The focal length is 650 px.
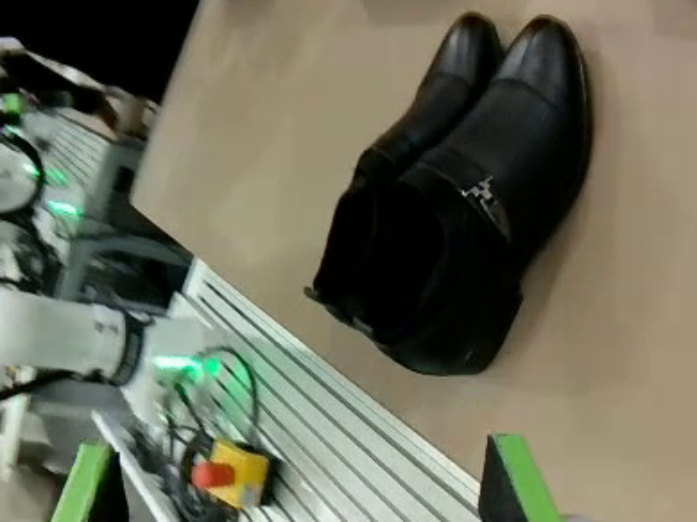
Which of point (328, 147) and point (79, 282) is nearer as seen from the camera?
point (328, 147)

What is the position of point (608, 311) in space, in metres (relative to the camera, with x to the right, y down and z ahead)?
(0.168, 0.031, 0.396)

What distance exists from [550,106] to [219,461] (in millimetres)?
640

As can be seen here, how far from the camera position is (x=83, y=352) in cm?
93.7

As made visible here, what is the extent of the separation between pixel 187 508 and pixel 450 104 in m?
0.775

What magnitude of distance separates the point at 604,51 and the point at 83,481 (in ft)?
1.471

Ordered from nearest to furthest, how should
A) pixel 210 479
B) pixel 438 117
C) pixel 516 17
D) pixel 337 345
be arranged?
pixel 438 117 → pixel 516 17 → pixel 337 345 → pixel 210 479

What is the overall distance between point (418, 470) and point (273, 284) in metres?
0.255

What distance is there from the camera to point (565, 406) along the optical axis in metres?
0.404

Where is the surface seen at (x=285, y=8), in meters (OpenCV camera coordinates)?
(-0.081, -0.348, 0.845)

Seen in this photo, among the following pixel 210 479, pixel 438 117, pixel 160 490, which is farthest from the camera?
pixel 160 490

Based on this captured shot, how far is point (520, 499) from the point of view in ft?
0.361

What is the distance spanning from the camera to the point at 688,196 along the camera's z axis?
14.44 inches

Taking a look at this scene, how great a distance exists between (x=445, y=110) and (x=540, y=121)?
0.261 feet

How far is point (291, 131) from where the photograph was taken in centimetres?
75.1

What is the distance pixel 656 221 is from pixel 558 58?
133mm

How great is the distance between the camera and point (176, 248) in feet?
7.115

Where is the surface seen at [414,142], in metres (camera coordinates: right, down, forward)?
(0.049, -0.085, 0.464)

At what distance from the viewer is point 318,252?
0.656m

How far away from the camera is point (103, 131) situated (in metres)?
2.007

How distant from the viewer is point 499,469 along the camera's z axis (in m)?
0.122

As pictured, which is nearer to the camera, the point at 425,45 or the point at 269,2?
the point at 425,45

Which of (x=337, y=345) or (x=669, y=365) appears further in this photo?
(x=337, y=345)
